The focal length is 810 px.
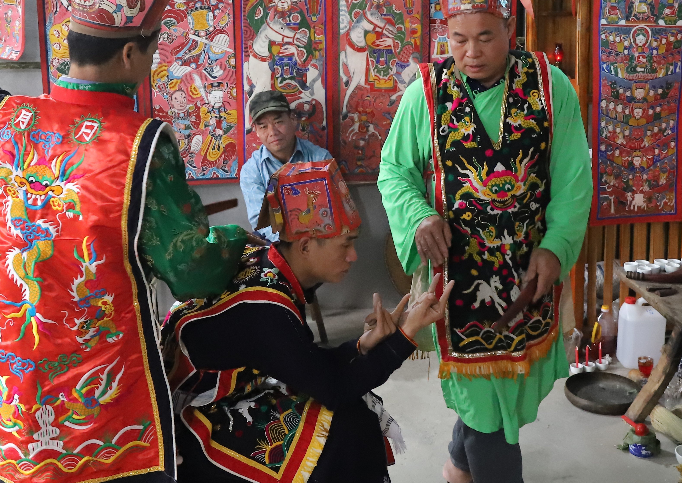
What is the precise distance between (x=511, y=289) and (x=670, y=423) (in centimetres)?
119

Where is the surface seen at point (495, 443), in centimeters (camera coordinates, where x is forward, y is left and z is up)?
(254, -49, -63)

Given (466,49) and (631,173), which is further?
(631,173)

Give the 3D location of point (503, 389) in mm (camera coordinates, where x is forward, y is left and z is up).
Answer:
(2492, -504, -458)

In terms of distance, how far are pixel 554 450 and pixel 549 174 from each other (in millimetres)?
1394

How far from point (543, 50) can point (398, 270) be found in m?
1.54

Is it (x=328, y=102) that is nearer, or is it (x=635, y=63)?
(x=635, y=63)

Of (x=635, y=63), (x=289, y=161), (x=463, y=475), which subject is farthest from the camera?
(x=289, y=161)

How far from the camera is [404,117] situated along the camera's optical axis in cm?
253

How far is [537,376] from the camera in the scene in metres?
2.54

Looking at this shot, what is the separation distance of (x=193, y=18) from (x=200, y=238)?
3.09m

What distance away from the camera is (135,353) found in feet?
6.13

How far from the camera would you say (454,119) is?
2447 millimetres

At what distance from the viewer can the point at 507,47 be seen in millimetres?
2390

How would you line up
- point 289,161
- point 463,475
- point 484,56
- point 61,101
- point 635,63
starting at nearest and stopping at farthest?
point 61,101 < point 484,56 < point 463,475 < point 635,63 < point 289,161

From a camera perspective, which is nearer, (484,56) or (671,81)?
(484,56)

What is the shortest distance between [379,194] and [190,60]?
1365 millimetres

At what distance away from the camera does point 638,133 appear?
3.86 meters

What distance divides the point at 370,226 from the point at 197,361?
2941 mm

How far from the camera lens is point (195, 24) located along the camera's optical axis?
4.65 m

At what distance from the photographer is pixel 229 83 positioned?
472 cm

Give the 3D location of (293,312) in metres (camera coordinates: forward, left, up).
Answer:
(2.08, 0.12, -0.18)

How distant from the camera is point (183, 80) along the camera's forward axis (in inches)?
186
